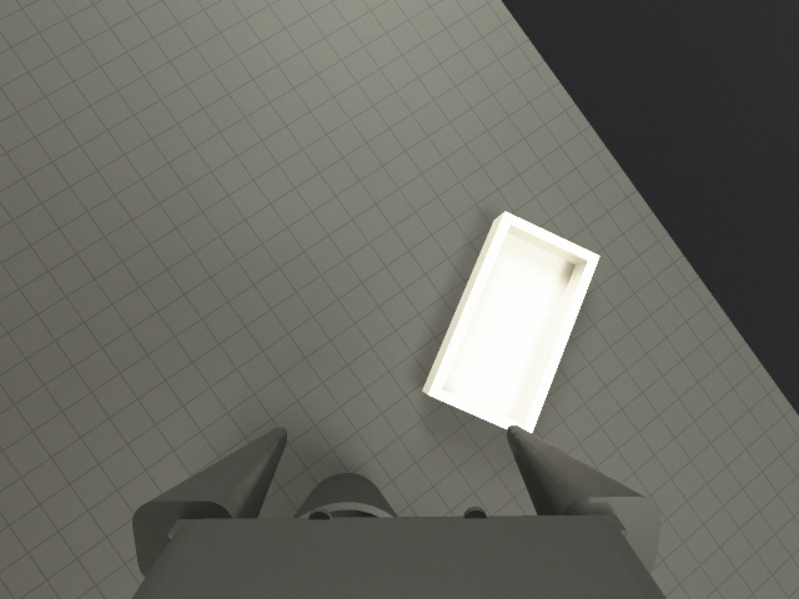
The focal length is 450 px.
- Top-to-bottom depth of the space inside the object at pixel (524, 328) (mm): 15 mm
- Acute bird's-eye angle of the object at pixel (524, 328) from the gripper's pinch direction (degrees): 66°
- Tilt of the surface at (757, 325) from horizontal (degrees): 90°
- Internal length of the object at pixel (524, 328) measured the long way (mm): 105 mm
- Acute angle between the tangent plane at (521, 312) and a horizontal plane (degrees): 0°
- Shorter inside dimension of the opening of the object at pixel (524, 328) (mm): 52 mm
